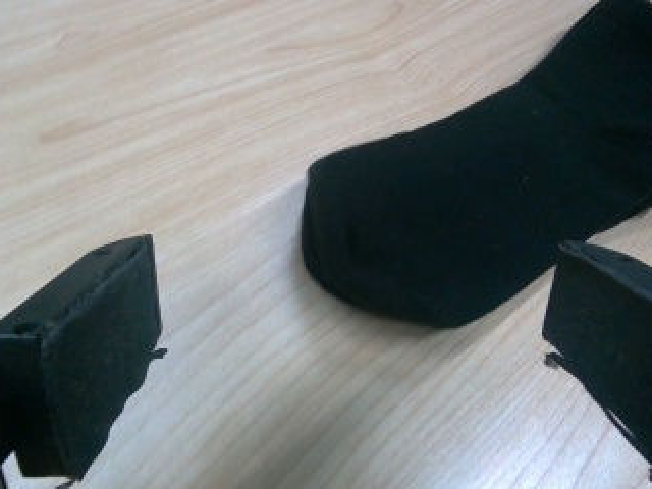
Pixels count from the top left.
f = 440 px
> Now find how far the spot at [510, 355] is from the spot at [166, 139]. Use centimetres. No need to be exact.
Just about 16 cm.
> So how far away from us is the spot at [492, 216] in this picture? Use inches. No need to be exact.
Maybe 7 in.
